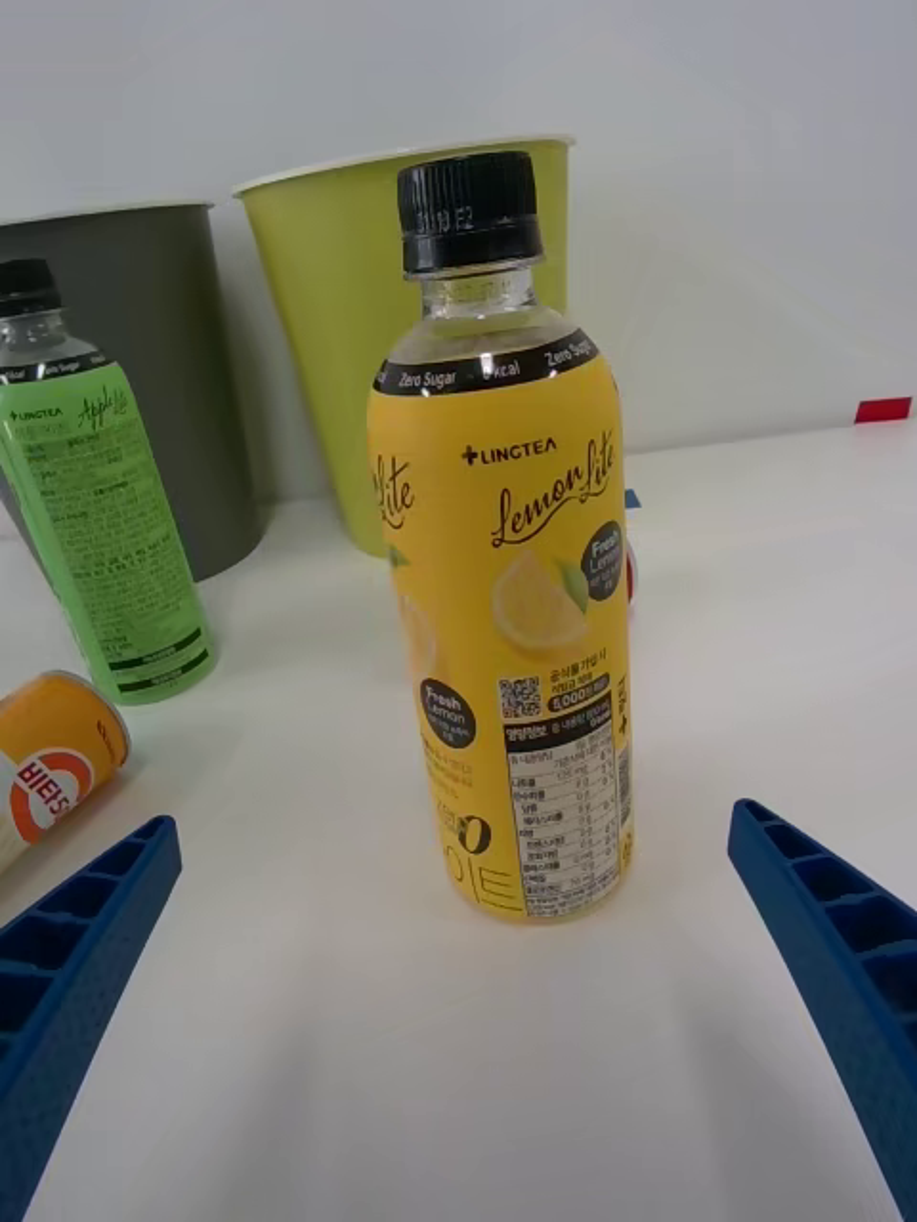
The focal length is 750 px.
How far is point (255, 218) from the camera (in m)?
0.428
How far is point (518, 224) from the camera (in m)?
0.158
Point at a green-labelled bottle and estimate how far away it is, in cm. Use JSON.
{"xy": [75, 447], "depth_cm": 31.9}
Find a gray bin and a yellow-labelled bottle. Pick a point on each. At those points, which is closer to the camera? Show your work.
Gray bin: at (151, 291), depth ≈ 43.1 cm
Yellow-labelled bottle: at (495, 451), depth ≈ 16.0 cm
Comparison: 16.0 < 43.1
Closer to the camera: yellow-labelled bottle
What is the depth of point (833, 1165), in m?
0.169
